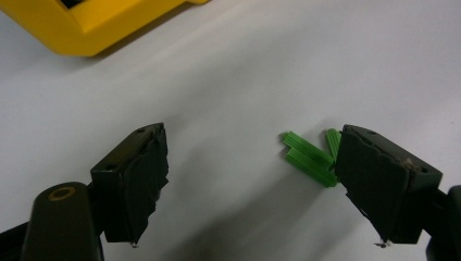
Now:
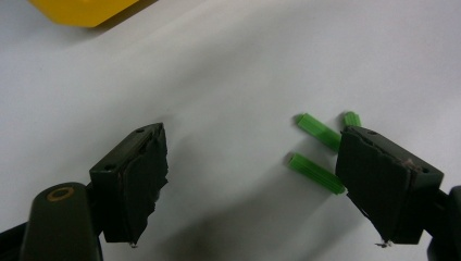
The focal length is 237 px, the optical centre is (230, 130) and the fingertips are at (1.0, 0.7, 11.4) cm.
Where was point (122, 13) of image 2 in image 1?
[120, 42]
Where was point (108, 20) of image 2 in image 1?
[106, 48]
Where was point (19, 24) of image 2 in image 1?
[21, 55]
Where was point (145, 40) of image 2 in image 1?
[142, 65]
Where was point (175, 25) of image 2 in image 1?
[172, 50]
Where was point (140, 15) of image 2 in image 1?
[139, 42]
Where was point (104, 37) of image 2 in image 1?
[104, 63]
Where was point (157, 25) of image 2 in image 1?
[154, 51]
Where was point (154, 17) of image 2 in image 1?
[151, 44]
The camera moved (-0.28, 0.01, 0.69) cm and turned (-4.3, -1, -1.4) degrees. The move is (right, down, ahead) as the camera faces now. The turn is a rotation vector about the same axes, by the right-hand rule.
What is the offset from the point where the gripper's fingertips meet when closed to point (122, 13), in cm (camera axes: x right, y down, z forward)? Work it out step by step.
Same point in image 1: (120, 42)
Lens distortion: small
Corrected for the turn = (120, 42) rotated by (4.3, 1, 1.4) degrees = (124, 19)
Parallax in y = 19 − 13 = 6 px, too small to triangulate
Estimated depth ≈ 12.2 cm
Right of the camera = (x − centre x) × depth ÷ focal length = (122 − 230) × 12.2 ÷ 237 = -5.6 cm
Down from the camera = (y − centre y) × depth ÷ focal length = (13 − 130) × 12.2 ÷ 237 = -6.0 cm
From the fingertips = (right, down, depth) − fingertips = (-5.6, -6.0, 12.2) − (1.0, 0.7, 11.4) = (-6.6, -6.7, 0.8) cm
If I closed now, would that point be between the fingertips? no
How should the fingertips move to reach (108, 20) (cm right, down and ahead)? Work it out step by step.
Same point in image 1: (106, 48)
Lens distortion: small
Corrected for the turn = (106, 48) rotated by (4.3, 1, 1.4) degrees = (110, 25)
Parallax in y = 25 − 20 = 5 px, too small to triangulate
Estimated depth ≈ 12.1 cm
Right of the camera = (x − centre x) × depth ÷ focal length = (108 − 230) × 12.1 ÷ 237 = -6.2 cm
Down from the camera = (y − centre y) × depth ÷ focal length = (20 − 130) × 12.1 ÷ 237 = -5.6 cm
From the fingertips = (right, down, depth) − fingertips = (-6.2, -5.6, 12.1) − (1.0, 0.7, 11.4) = (-7.2, -6.3, 0.7) cm
If I closed now, would that point be between the fingertips? no
